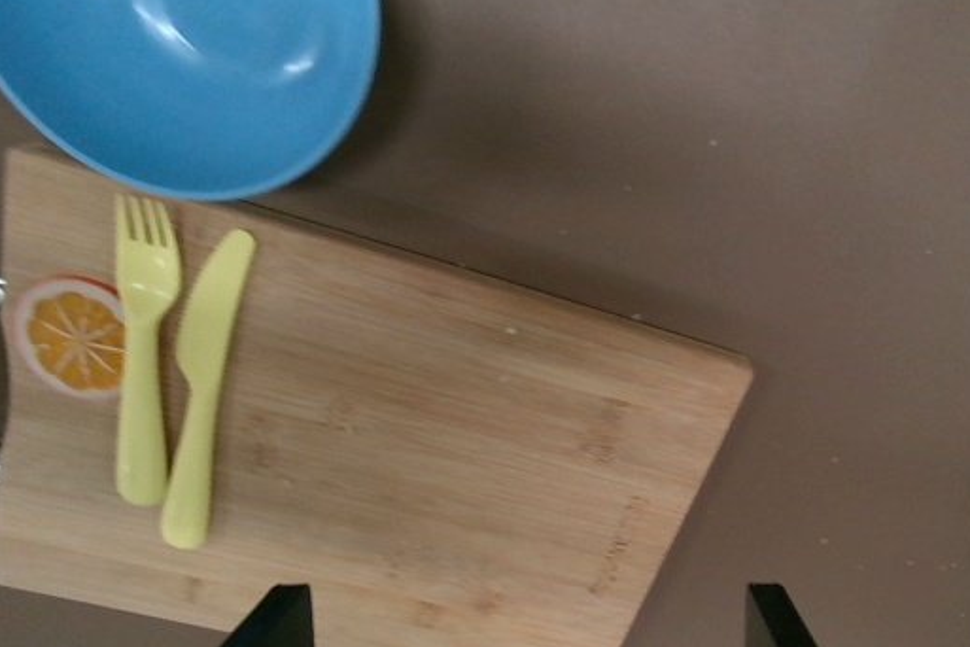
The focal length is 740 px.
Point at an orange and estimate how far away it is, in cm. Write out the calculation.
Position in the image: (69, 324)
Opposite edges: (16, 337), (123, 337)
Size in pixels = 123 - 16 = 107 px
True size ≈ 4.7 cm
Distance = focal length · true size / size in pixels = 740 · 4.7 / 107 = 32.5 cm
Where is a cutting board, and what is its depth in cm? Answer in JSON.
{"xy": [471, 454], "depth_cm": 35.9}
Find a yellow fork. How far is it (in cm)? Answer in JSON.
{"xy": [148, 256], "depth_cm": 30.6}
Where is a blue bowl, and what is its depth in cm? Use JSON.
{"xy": [178, 16], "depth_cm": 27.4}
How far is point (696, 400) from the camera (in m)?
0.35
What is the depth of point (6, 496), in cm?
35.7
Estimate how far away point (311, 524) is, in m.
0.37
